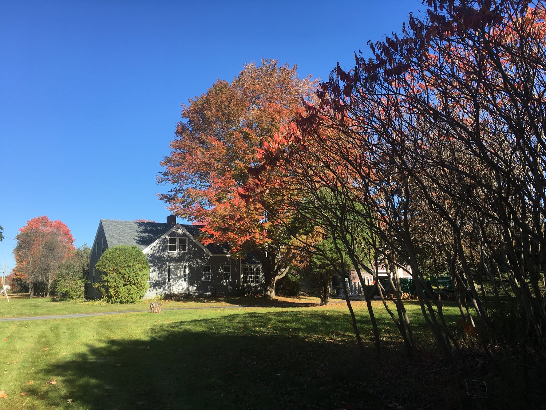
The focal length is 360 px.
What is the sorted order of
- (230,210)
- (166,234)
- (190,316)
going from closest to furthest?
(190,316), (230,210), (166,234)

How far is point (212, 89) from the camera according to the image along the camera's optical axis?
24.6m

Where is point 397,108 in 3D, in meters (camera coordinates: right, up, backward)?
(1.49, 1.16, -4.35)

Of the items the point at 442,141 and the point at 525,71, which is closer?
the point at 525,71

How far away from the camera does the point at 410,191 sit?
5.67m

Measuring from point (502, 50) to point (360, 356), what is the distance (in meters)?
4.65

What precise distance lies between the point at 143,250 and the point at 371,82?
84.1ft

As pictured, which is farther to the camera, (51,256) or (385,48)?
(51,256)

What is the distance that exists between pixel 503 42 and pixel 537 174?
5.51 feet

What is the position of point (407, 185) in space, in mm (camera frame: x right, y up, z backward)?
(1622, 233, -4383)

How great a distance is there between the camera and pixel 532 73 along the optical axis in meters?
3.70

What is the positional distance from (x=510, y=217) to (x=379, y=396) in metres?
2.67

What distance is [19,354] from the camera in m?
7.61

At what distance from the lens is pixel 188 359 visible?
6809mm

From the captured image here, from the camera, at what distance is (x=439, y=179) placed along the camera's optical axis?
525cm

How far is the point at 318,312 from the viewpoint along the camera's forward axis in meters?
13.5

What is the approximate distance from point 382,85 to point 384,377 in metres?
3.88

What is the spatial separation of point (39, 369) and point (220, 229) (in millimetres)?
15039

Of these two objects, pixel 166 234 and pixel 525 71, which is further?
pixel 166 234

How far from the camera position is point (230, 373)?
19.3ft

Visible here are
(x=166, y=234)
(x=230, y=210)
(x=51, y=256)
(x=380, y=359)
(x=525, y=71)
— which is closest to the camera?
(x=525, y=71)

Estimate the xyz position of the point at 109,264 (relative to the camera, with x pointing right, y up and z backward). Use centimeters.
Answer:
(-1030, -376, -2281)

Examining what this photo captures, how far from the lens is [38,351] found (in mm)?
7914
